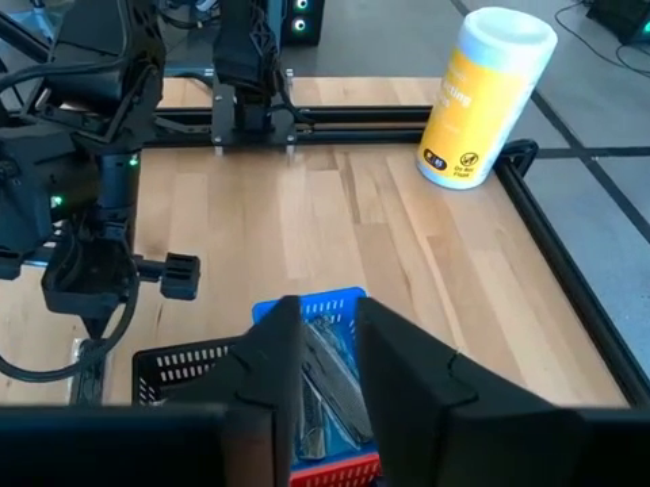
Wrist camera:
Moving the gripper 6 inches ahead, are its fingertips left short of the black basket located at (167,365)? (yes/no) yes
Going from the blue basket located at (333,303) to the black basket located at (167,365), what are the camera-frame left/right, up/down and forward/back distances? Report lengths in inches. 6 left; 2 down; 1 back
